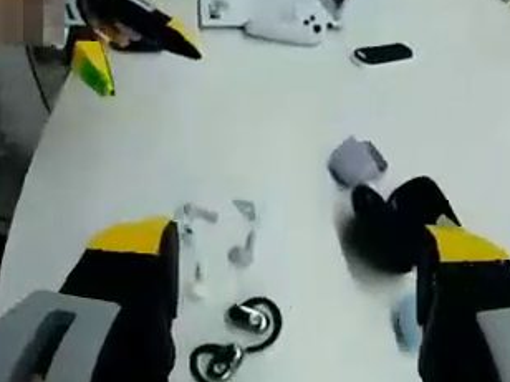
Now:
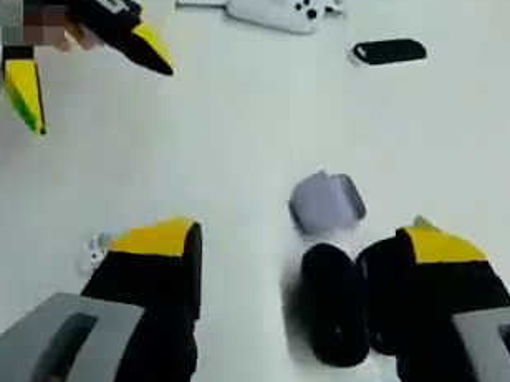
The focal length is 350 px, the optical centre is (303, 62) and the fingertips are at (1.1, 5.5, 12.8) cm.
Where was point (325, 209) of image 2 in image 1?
[358, 165]
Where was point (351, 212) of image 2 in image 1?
[376, 167]
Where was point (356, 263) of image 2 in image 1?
[388, 202]
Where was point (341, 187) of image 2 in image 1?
[367, 150]
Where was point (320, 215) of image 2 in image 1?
[355, 170]
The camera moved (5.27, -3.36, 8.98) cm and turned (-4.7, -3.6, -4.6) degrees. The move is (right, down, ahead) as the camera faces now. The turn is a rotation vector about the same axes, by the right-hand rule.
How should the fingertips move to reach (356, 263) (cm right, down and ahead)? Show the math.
Same point in image 1: (388, 202)
Lens distortion: too large to triangulate
Depth: about 23.0 cm
Right of the camera: about 4.0 cm
Down from the camera: about 15.1 cm
Offset = (right, down, depth) - fingertips = (4.0, 15.1, 23.0) - (1.1, 5.5, 12.8) = (2.9, 9.6, 10.2) cm
Would closing now pinch that exact spot? no
